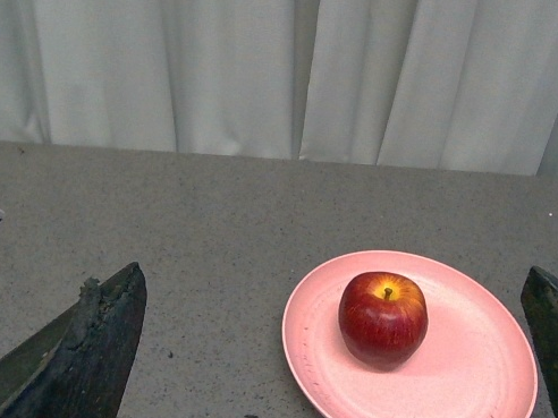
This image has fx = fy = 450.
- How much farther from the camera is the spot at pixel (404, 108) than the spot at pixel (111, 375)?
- Looks like 57.9cm.
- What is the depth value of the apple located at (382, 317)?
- The depth is 37.3cm.
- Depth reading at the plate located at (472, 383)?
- The depth is 39.8cm.
